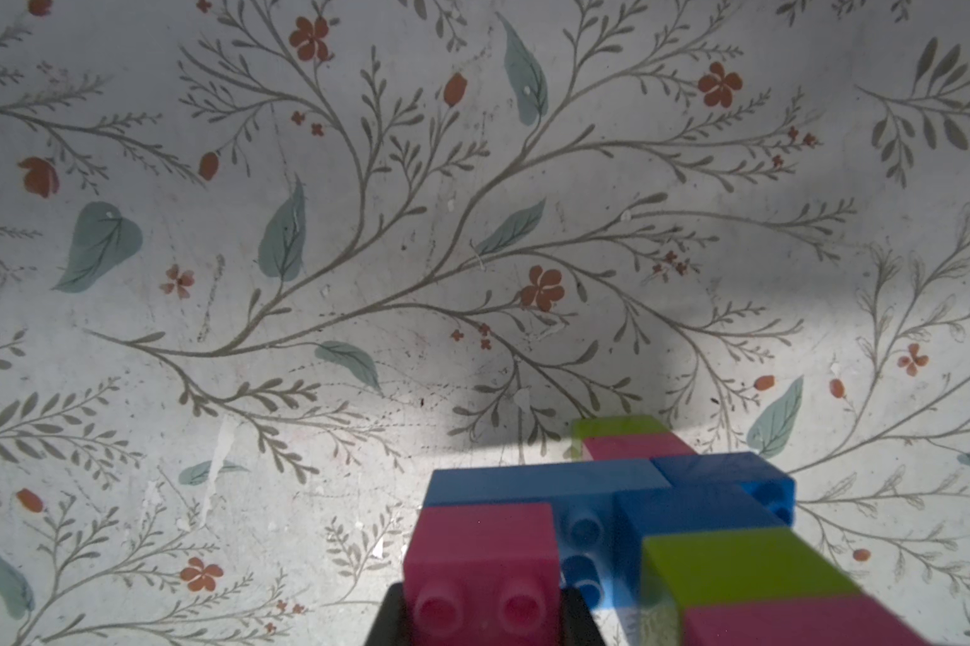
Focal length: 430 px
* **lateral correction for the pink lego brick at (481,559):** 0.6cm left.
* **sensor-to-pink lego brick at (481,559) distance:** 8.3cm.
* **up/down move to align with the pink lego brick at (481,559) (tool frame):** 1.9cm up.
